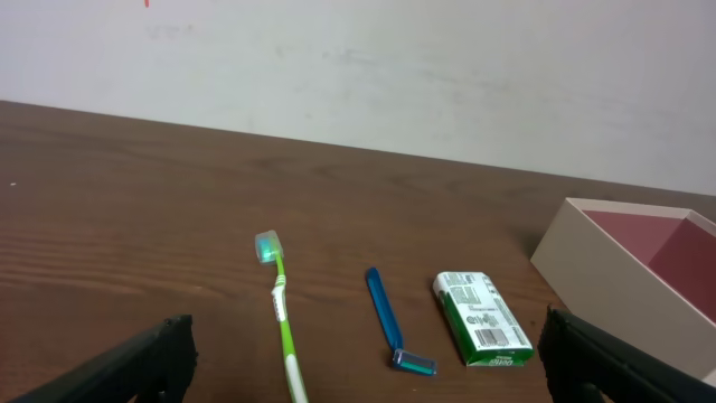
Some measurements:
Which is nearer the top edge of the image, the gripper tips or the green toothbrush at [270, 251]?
The green toothbrush at [270, 251] is closer to the top edge than the gripper tips.

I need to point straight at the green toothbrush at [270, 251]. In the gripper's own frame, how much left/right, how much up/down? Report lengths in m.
To center the green toothbrush at [270, 251] on the tool axis, the gripper moves 0.086 m to the left and 0.121 m down.

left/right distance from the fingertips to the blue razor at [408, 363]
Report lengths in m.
For the blue razor at [408, 363]: 0.037 m to the right.

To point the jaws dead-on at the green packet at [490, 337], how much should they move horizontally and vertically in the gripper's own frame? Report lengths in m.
To center the green packet at [490, 337] on the tool axis, the gripper moves 0.104 m to the right and 0.151 m down.

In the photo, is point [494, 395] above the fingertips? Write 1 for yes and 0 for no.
0.

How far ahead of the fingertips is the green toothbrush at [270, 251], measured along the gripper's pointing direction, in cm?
I'd say 21.9 cm.

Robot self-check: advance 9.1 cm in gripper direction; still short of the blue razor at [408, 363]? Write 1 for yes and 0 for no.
1

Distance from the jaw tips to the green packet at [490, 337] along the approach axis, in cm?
It's 14.1 cm.

